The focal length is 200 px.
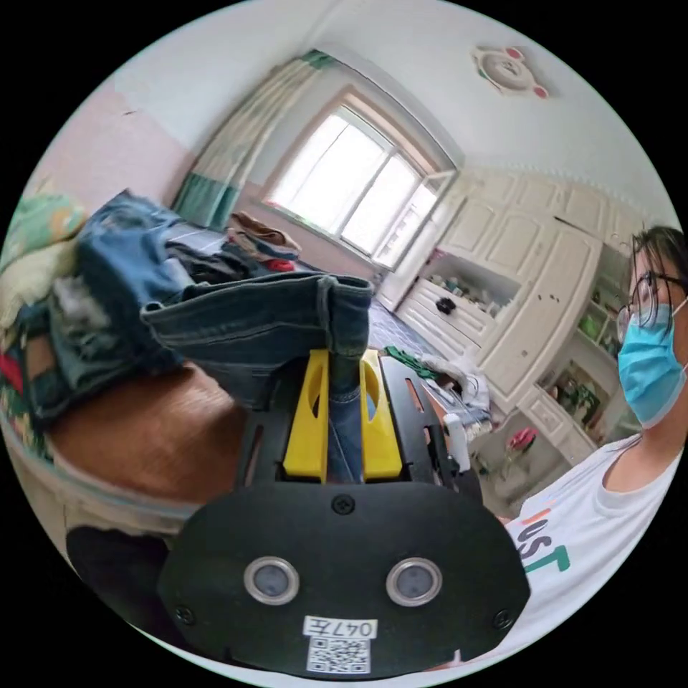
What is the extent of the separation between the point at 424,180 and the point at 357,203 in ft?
5.714

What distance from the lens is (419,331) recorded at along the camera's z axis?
2.904 meters

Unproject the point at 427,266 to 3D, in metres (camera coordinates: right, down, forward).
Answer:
(1.349, -1.383, 3.030)

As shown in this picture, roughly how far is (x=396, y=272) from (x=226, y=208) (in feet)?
9.804

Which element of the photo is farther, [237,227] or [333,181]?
[333,181]

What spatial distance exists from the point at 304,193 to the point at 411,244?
2.213 meters

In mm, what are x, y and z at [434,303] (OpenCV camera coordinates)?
(1323, -691, 2808)

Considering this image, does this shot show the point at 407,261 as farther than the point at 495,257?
Yes

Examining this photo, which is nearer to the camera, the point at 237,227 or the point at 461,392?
the point at 237,227

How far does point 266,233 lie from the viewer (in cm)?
115.9

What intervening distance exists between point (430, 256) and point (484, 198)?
1.462 metres

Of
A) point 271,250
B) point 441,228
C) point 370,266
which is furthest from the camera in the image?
point 370,266

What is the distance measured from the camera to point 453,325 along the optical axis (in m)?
2.500

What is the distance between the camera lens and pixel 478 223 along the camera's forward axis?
7.680ft

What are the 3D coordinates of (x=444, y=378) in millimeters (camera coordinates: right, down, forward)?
(937, 275, 1778)

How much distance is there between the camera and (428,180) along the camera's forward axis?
3311 mm

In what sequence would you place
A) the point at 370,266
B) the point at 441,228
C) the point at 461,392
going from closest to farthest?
1. the point at 461,392
2. the point at 441,228
3. the point at 370,266

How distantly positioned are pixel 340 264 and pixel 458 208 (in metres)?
2.387

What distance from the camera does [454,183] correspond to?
2720 mm

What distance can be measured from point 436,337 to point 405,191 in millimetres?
3480

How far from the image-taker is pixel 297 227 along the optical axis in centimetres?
292.0

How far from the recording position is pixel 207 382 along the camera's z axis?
0.425 meters

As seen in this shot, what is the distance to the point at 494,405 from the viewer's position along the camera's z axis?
1823 mm
